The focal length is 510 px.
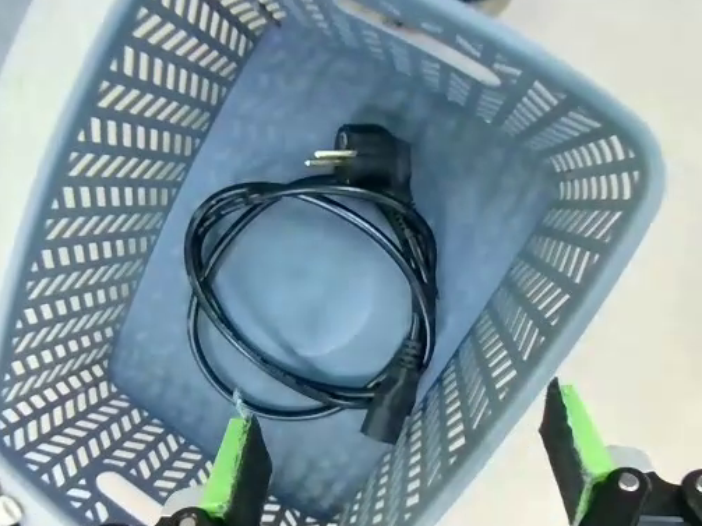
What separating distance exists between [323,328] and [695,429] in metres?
0.267

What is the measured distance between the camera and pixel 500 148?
277 mm

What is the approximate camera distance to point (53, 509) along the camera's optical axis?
22.5 cm

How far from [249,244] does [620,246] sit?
0.219 meters

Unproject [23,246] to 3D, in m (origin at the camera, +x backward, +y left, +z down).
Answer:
(-0.206, 0.156, -0.010)

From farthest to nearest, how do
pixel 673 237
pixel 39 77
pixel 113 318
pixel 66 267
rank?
pixel 39 77 → pixel 113 318 → pixel 673 237 → pixel 66 267

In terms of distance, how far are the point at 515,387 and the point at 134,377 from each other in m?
0.277

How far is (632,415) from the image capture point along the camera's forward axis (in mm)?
286

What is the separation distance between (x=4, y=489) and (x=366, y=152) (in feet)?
7.455

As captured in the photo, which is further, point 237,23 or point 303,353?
point 303,353

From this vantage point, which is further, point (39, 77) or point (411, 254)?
point (39, 77)

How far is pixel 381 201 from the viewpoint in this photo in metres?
0.267

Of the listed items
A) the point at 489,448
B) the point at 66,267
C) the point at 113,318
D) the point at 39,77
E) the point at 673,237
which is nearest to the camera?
the point at 489,448

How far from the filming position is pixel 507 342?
0.217 metres

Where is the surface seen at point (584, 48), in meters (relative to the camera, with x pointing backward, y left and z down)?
(-0.264, -0.140, -0.130)

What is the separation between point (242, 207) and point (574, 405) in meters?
0.224

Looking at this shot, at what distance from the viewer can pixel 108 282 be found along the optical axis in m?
0.292

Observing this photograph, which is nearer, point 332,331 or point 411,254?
point 411,254

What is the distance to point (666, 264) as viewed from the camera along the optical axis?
0.891 ft

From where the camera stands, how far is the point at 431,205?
289 millimetres

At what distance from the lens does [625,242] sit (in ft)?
0.518

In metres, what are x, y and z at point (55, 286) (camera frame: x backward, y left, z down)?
(-0.243, 0.160, 0.011)

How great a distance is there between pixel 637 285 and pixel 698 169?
0.278ft
